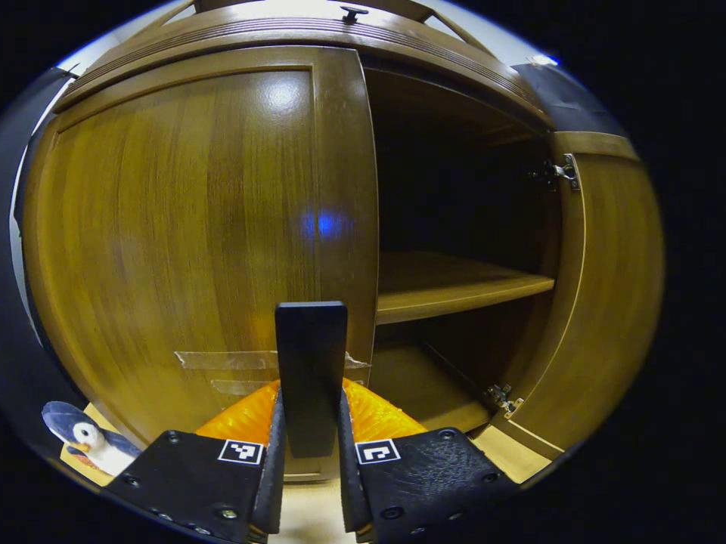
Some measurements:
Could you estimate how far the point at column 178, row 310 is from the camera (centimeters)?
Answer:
10.7
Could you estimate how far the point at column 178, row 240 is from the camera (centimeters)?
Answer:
9.8
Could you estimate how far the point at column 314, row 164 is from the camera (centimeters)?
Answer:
11.1
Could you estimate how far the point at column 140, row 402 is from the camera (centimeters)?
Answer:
10.6
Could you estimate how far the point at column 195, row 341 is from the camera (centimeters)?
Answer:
11.4
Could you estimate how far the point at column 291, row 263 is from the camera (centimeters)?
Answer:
12.1
